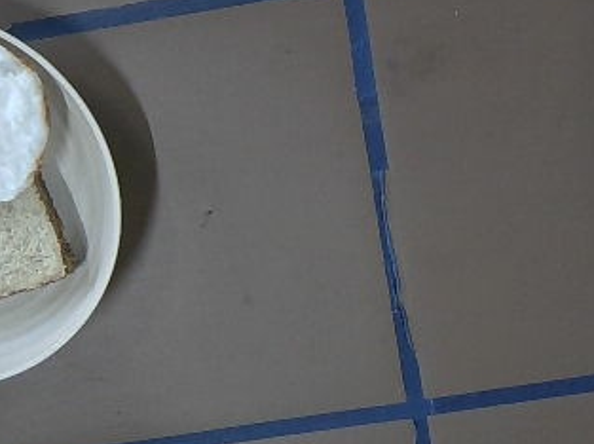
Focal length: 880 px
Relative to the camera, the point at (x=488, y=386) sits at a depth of 0.486 m.
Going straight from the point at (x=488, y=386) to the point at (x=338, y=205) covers 0.131 m.
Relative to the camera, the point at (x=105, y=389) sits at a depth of 0.508 m.
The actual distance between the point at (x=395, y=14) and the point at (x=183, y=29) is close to 0.108 m.
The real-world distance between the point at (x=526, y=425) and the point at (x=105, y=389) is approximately 0.235 m.
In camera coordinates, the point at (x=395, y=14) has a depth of 0.436 m.
